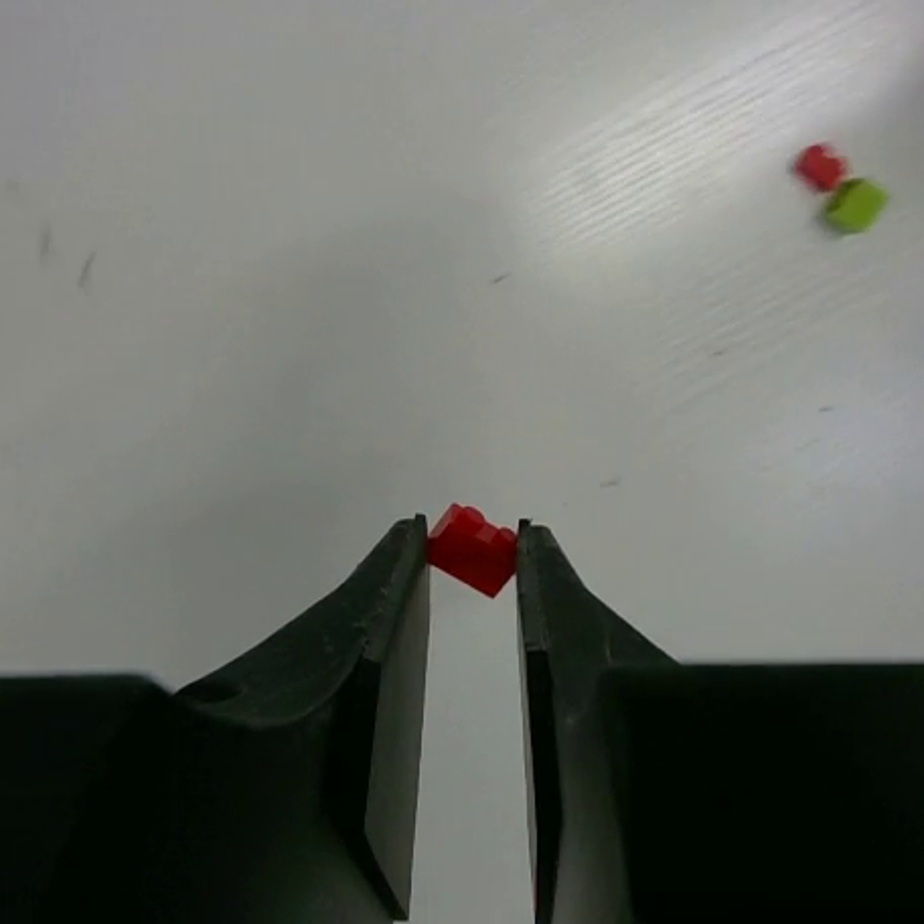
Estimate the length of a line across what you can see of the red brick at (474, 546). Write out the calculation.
Physical span ≈ 1.2 cm
Edge pixels: (457, 578), (489, 521)
Span in the image = sqrt((489 - 457)^2 + (578 - 521)^2) = 65 px
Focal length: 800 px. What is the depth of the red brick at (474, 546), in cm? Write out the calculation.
Depth = focal length * physical span / span in the image = 800 * 1.2 / 65 = 14.8 cm
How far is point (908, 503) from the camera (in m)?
0.327
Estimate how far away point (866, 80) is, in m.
0.288
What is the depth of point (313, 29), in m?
0.281
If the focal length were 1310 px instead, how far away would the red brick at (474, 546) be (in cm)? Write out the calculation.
Depth = focal length * physical span / span in the image = 1310 * 1.2 / 65 = 24.2 cm
